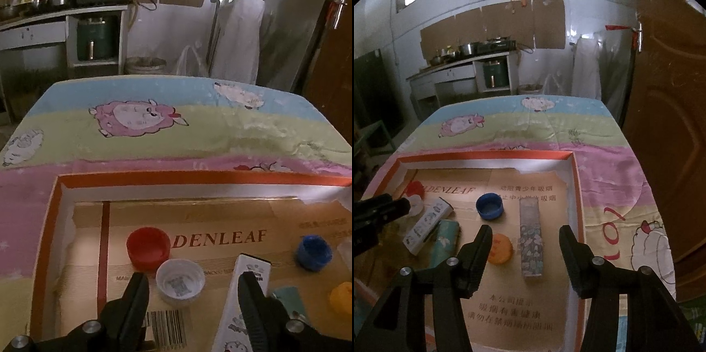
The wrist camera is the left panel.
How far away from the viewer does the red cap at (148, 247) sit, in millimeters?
169 millimeters
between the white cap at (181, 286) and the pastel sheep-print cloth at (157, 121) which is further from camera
the pastel sheep-print cloth
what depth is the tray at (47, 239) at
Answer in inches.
5.7 inches
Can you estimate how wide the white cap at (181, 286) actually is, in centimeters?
3.1 centimeters
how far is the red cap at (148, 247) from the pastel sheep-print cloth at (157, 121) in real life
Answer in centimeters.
19.6 centimeters
